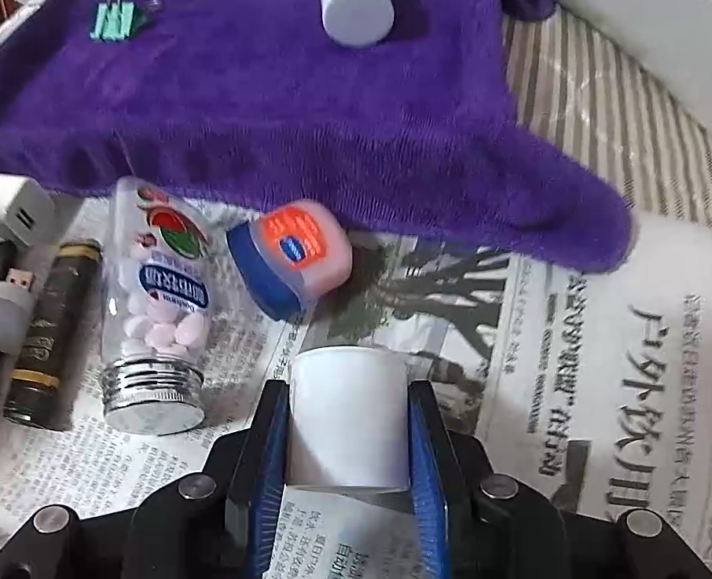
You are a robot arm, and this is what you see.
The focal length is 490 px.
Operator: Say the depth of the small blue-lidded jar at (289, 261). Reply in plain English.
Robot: Approximately 149 mm.
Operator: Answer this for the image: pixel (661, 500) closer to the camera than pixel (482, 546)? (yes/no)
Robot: no
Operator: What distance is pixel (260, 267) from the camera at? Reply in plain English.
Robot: It's roughly 149 mm from the lens.
